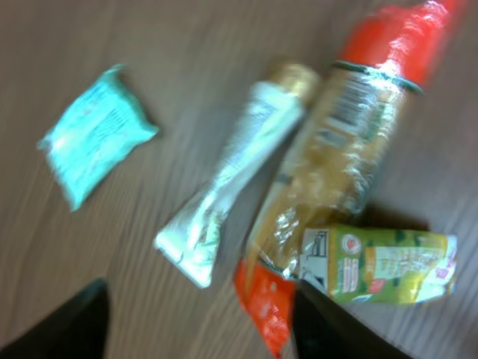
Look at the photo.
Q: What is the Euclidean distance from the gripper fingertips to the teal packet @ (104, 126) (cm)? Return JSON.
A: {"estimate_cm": 25.5}
